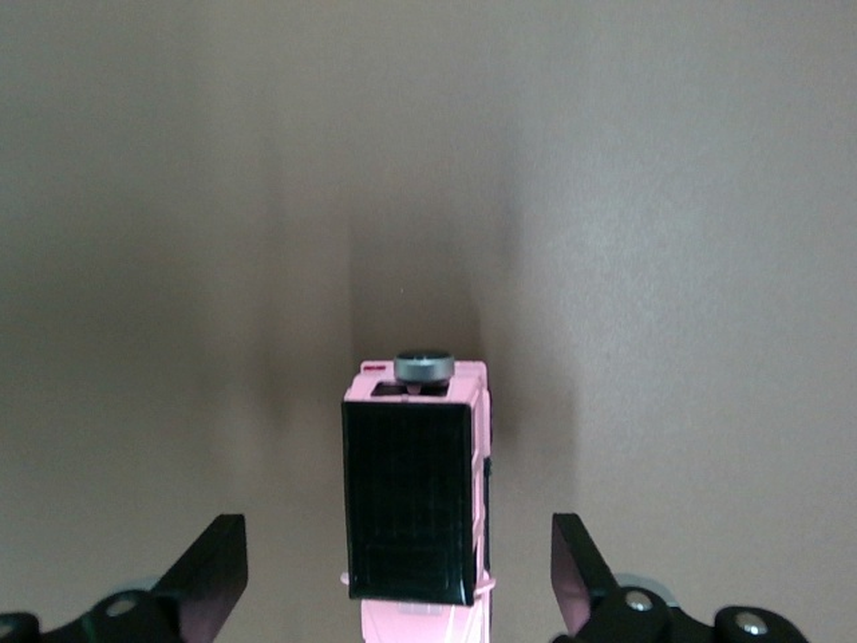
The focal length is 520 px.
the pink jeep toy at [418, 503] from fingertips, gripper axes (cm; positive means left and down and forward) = -0.6, -0.6, +0.2
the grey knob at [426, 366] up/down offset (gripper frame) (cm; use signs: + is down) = -4.8
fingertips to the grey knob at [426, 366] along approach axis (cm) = 1.4
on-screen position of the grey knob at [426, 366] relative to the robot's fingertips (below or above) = above
